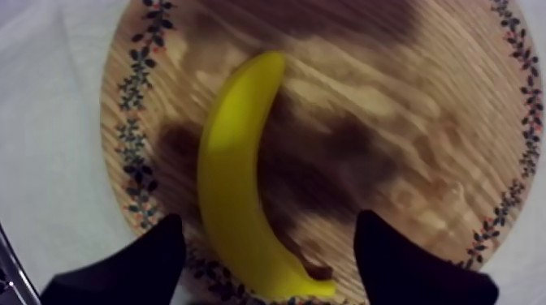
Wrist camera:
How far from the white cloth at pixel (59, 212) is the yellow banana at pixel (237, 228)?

The distance separating the yellow banana at pixel (237, 228) and the white cloth at pixel (59, 212) is roughly 0.139 metres.

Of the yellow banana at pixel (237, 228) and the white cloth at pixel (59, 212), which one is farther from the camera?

Between the white cloth at pixel (59, 212) and the yellow banana at pixel (237, 228), the more distant from the lens is the white cloth.

